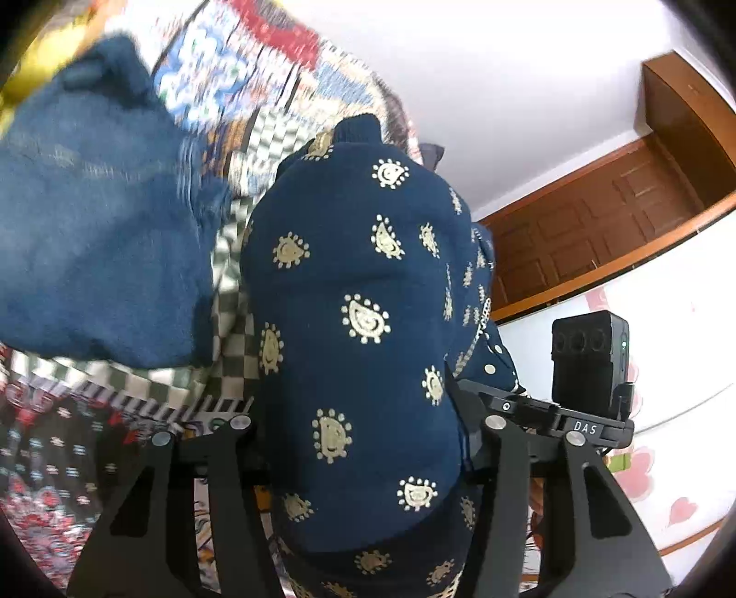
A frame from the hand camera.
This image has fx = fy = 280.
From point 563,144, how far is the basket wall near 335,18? I can't find the basket wall in this picture.
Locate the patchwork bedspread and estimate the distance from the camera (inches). 257,101, 11.1 in
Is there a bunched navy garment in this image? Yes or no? Yes
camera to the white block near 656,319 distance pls I don't see a white block.
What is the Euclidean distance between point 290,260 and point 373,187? 1.4 in
